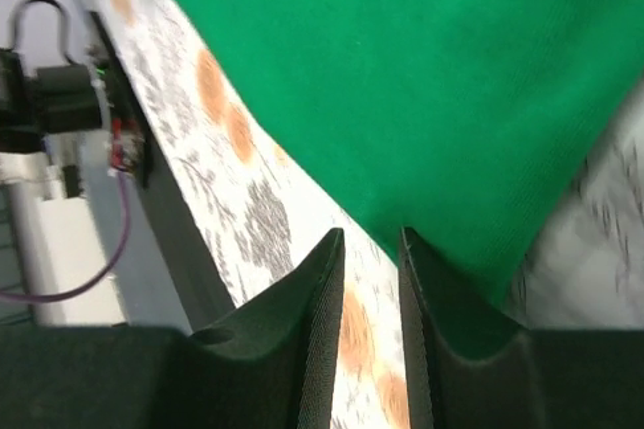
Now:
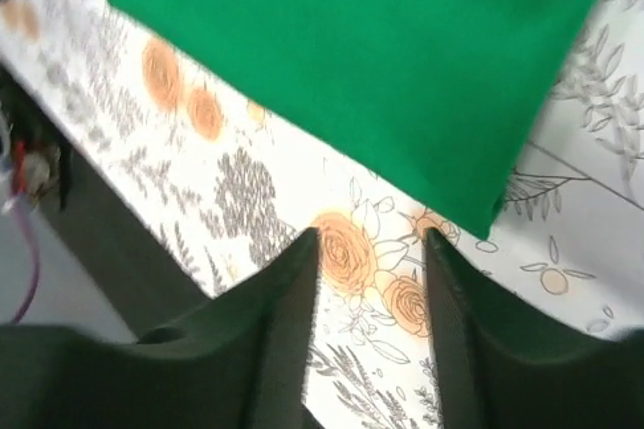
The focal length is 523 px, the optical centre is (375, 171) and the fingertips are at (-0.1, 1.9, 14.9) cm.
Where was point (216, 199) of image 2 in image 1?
[246, 223]
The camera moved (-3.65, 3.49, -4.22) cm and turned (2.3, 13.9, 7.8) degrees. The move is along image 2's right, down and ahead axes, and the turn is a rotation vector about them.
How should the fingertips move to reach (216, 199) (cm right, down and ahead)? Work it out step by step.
Same point in image 1: (246, 223)
Lens distortion: small
Corrected for the turn = (246, 223) rotated by (-2.3, -13.9, -7.8) degrees = (110, 278)
Disparity in x = 110 - 216 = -106 px
Pixels from centre = 110 - 375 = -265 px
Depth = (focal length * move right - pixels from centre * move ahead) / disparity = (523 * (-3.65) - (-265) * (-4.22)) / (-106) = (-1908.95 - 1118.3) / (-106) = -3027.25 / (-106) = 28.6 cm
Right of the camera = (x - centre x) * depth / focal length = (216 - 375) * 28.6 / 523 = -8.7 cm
Down from the camera = (y - centre y) * depth / focal length = (199 - 171) * 28.6 / 523 = 1.5 cm
Offset = (right, down, depth) - fingertips = (-8.7, 1.5, 28.6) - (-0.1, 1.9, 14.9) = (-8.6, -0.4, 13.7) cm
Between the fingers? no
